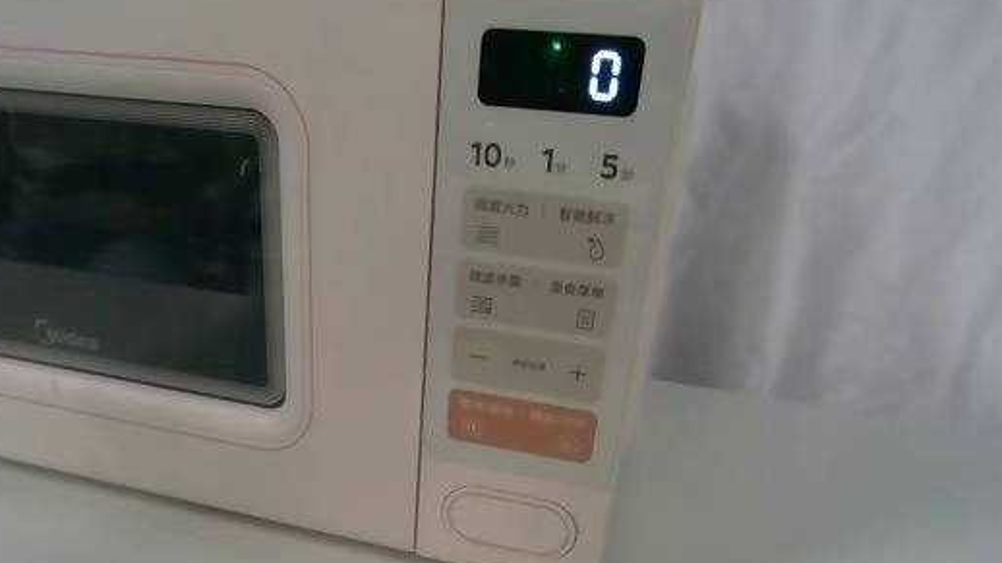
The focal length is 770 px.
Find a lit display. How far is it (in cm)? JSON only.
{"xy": [561, 70], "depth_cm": 24.6}
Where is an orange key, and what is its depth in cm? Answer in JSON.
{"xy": [525, 424], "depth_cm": 30.3}
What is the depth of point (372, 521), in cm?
34.7
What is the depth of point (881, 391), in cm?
61.2
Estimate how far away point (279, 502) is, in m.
0.357
